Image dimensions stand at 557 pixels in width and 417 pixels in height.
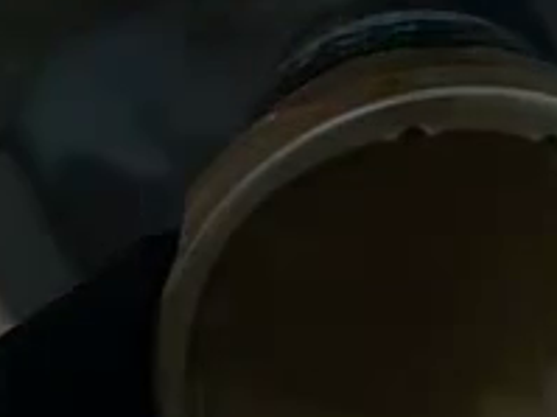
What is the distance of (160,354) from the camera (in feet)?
0.274

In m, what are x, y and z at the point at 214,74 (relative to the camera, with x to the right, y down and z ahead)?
(-0.017, -0.038, 0.252)

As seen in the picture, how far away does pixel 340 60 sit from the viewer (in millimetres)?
100

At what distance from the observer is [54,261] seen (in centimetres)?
25.9

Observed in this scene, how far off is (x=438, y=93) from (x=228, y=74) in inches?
7.15

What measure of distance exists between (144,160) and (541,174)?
187 millimetres

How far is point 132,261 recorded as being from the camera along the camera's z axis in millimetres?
98

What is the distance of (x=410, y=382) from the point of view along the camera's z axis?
3.26 inches

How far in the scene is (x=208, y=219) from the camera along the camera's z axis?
0.263 ft

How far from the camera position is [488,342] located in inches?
3.21

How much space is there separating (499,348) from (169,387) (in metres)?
0.029

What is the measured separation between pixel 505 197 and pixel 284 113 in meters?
0.022

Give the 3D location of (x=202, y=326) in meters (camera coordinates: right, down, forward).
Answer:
(-0.006, 0.010, 0.082)

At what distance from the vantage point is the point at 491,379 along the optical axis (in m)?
0.082

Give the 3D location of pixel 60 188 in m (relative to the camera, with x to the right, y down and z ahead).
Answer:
(-0.059, -0.006, 0.256)

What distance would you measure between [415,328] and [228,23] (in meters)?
0.182

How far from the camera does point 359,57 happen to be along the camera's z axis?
0.320 ft
